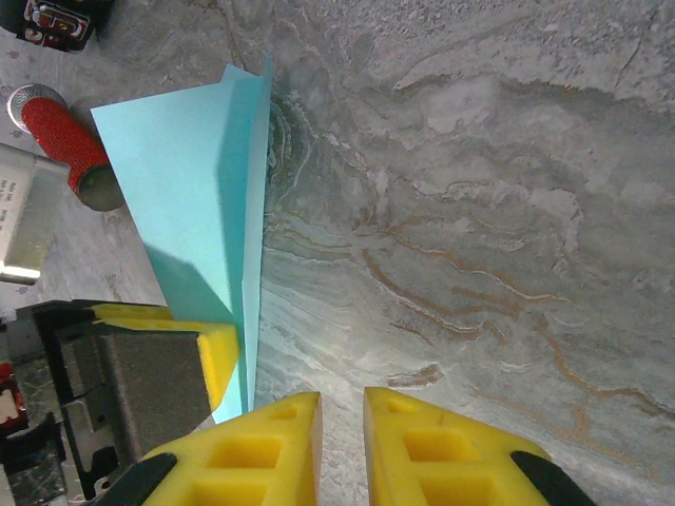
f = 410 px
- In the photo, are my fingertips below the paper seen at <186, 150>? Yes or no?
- Yes
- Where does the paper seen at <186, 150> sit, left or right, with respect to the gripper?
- Left
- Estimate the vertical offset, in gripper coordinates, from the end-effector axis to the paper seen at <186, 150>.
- Up: 1.4 inches
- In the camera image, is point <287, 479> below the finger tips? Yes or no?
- Yes
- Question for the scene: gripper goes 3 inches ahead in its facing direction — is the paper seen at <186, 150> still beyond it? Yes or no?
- Yes
